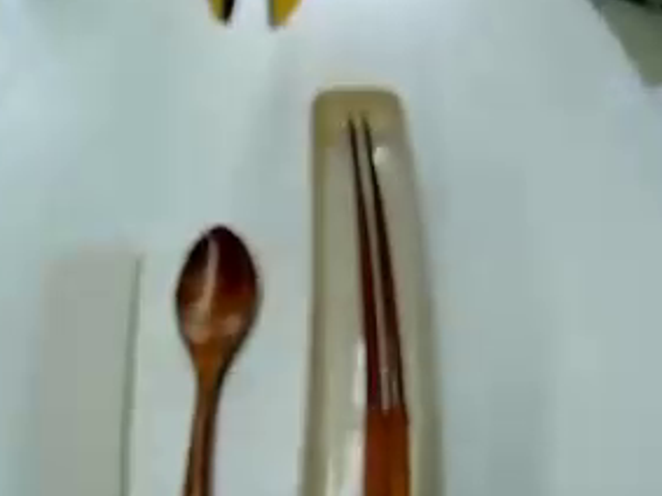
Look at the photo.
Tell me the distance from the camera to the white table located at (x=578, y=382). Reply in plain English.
The white table located at (x=578, y=382) has a depth from the camera of 7.6 inches.
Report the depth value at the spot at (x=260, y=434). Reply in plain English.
From the lens, the spot at (x=260, y=434) is about 7.5 inches away.
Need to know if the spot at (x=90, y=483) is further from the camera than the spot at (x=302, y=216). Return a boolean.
False
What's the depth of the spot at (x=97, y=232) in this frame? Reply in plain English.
In camera coordinates, the spot at (x=97, y=232) has a depth of 10.2 inches.
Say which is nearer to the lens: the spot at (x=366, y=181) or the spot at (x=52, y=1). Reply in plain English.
In this photo, of the spot at (x=366, y=181) and the spot at (x=52, y=1), the one closer to the camera is the spot at (x=366, y=181).
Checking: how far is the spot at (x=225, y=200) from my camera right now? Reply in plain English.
The spot at (x=225, y=200) lies at roughly 10.4 inches from the camera.
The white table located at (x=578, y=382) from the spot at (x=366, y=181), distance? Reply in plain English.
A string stretched from the white table located at (x=578, y=382) to the spot at (x=366, y=181) would measure 5.8 inches.
